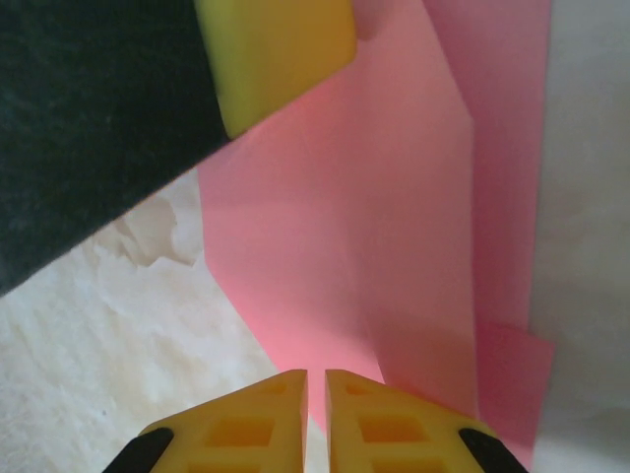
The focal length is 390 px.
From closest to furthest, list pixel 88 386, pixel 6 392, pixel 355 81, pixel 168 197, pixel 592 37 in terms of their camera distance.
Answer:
pixel 592 37 → pixel 355 81 → pixel 168 197 → pixel 88 386 → pixel 6 392

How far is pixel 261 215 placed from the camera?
11.2cm

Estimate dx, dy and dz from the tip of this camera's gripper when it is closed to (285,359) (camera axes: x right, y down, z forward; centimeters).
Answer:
(-1.0, 0.2, 2.8)

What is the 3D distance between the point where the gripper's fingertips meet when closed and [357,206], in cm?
4.5

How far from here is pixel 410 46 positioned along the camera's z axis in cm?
7.6

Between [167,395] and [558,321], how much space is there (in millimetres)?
152

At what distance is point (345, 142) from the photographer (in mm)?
90

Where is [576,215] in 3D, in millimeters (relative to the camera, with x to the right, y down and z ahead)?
(49, -5, 71)

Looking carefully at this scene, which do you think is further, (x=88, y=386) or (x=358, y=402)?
(x=88, y=386)

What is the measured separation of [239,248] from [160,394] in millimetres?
93

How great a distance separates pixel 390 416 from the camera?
70 mm

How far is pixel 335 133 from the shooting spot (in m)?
0.091

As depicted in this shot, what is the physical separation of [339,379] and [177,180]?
84 millimetres

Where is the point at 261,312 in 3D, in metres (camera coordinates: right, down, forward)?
(-0.017, 0.023, 0.122)

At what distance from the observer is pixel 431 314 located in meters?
0.092

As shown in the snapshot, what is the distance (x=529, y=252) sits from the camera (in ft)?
0.253

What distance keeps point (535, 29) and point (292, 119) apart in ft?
0.174

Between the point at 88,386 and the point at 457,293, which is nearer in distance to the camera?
the point at 457,293

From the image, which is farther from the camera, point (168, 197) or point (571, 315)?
point (168, 197)

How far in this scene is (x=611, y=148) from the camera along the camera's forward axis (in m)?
0.066

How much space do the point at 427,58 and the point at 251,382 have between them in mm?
112

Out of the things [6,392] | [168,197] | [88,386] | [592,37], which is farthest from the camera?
[6,392]

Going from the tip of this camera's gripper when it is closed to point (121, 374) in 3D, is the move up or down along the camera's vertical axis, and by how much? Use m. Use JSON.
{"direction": "down", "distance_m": 0.029}

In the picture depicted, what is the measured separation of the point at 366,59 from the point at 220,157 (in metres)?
0.052

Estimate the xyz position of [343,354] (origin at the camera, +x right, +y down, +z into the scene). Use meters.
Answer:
(0.008, 0.032, 0.109)

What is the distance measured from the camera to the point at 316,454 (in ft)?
0.415

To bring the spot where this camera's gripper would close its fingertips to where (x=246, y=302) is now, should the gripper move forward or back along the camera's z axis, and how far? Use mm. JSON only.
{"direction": "forward", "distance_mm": 31}
